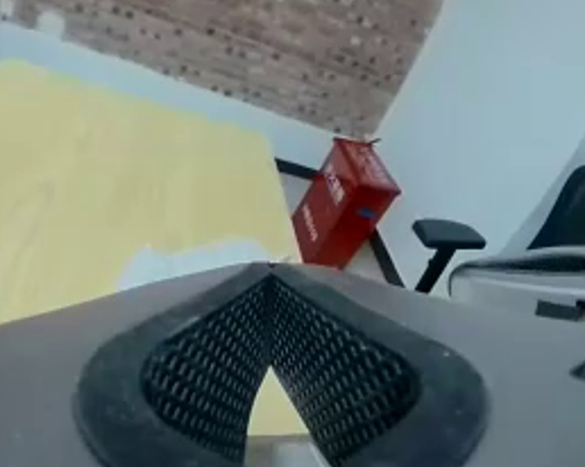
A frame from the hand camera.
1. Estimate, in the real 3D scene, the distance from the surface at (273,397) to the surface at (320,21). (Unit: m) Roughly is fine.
1.7 metres
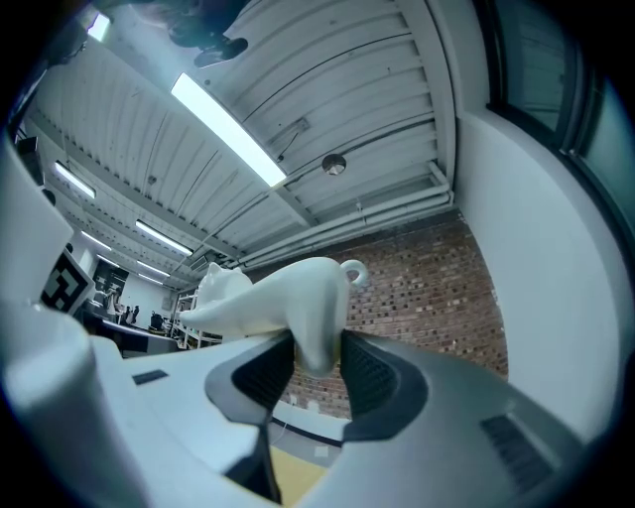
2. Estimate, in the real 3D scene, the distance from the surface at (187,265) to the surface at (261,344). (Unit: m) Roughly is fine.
4.6 metres
